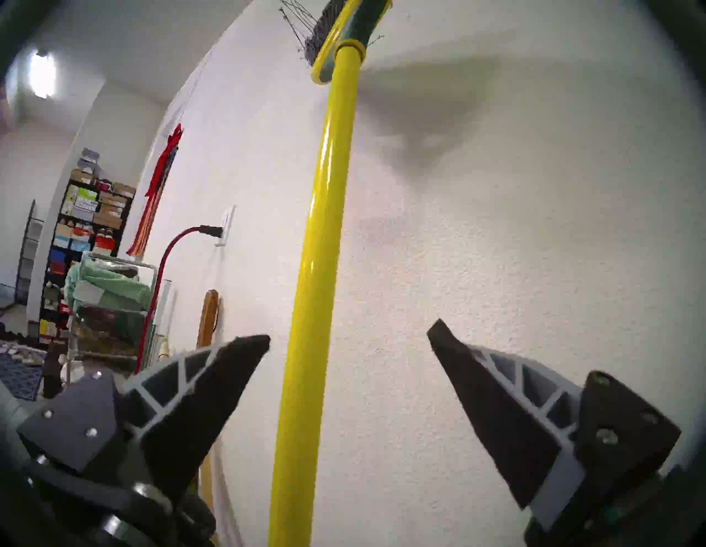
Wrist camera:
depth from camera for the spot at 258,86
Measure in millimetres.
870 mm
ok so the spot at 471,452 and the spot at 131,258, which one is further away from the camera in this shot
The spot at 131,258
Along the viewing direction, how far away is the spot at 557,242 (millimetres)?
234 mm
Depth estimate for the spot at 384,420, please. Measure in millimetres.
304 mm
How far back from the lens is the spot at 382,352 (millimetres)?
329 mm
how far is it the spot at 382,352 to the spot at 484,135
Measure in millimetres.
293 mm
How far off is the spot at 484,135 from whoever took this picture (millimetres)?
305 mm
